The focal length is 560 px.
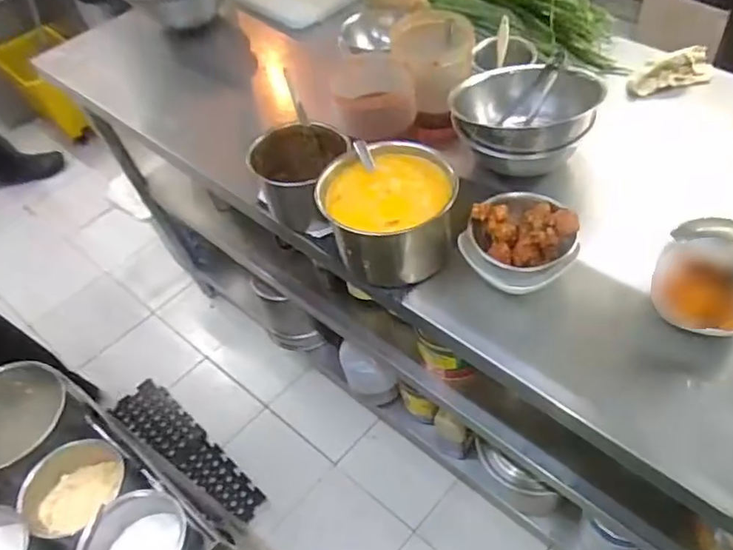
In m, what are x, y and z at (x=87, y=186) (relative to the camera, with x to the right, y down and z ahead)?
(-1.001, -0.298, 2.314)

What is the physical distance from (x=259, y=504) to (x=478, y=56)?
120.3 cm

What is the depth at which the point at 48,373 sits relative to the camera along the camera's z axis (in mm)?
812

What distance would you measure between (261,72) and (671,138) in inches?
37.45

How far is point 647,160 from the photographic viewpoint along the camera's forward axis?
990 mm

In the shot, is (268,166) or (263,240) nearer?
(268,166)

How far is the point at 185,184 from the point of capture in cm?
158.5

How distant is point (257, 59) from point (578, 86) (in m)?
0.82

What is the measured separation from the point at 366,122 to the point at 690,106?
0.61m

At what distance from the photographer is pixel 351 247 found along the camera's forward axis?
819 millimetres

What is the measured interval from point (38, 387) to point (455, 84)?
2.506ft

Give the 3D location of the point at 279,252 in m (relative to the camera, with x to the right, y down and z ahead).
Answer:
(-0.202, -0.043, 1.436)

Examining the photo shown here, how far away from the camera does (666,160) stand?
987 millimetres

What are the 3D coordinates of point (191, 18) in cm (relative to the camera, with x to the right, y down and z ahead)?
(-36.0, -53.8, 137.7)

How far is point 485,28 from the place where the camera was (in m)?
1.12

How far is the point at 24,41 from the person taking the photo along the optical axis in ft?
8.36

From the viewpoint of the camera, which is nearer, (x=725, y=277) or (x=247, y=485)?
(x=725, y=277)

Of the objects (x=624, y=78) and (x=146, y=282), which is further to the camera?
(x=146, y=282)

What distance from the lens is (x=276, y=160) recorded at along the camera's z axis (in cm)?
95.9

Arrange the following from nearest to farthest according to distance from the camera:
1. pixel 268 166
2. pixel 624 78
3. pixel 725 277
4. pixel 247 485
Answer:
pixel 725 277
pixel 268 166
pixel 624 78
pixel 247 485

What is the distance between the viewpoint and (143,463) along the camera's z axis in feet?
2.51

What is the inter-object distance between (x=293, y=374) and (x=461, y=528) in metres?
0.71

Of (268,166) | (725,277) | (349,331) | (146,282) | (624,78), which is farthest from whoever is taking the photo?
(146,282)
